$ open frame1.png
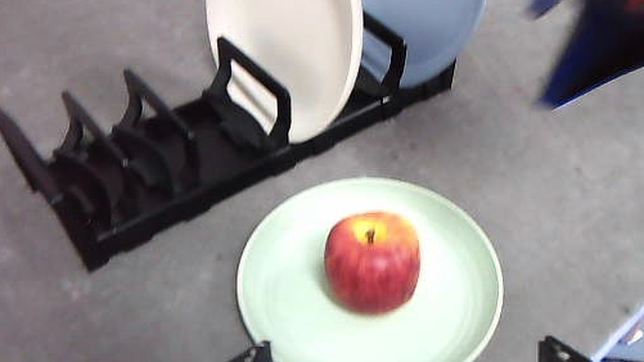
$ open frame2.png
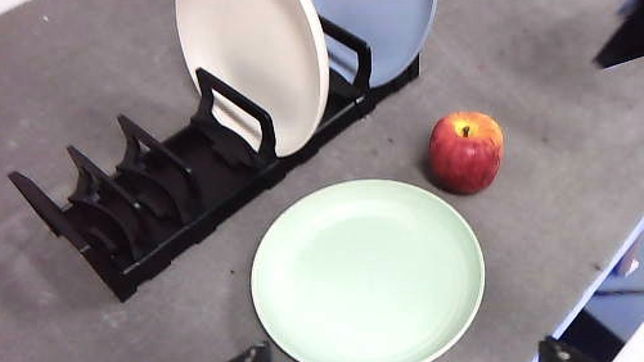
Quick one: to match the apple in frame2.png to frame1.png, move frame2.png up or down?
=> down
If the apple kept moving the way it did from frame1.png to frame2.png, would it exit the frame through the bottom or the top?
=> the top
